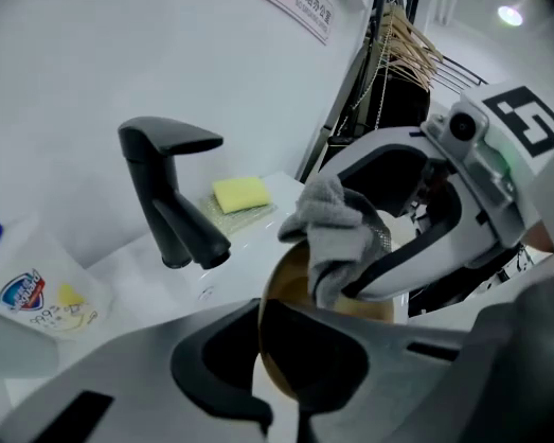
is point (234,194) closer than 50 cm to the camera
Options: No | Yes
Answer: Yes
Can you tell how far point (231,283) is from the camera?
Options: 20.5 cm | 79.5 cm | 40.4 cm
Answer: 20.5 cm
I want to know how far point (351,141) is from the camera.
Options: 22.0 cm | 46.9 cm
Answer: 46.9 cm
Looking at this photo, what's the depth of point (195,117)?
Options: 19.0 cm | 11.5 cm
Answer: 19.0 cm
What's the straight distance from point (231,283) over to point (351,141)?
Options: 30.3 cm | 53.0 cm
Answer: 53.0 cm
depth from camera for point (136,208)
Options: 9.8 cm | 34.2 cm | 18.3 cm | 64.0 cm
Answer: 18.3 cm
